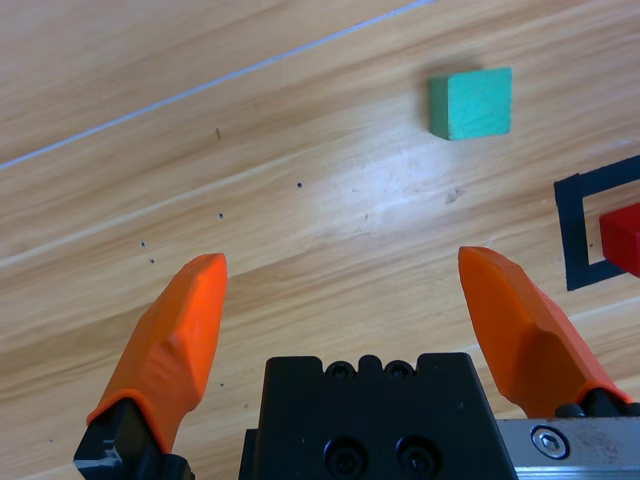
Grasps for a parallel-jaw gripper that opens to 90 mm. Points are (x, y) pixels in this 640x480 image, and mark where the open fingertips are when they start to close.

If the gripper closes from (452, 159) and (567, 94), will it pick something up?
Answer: No

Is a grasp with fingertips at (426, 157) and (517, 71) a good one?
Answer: Yes

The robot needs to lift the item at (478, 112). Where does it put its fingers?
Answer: [[460, 154], [466, 47]]

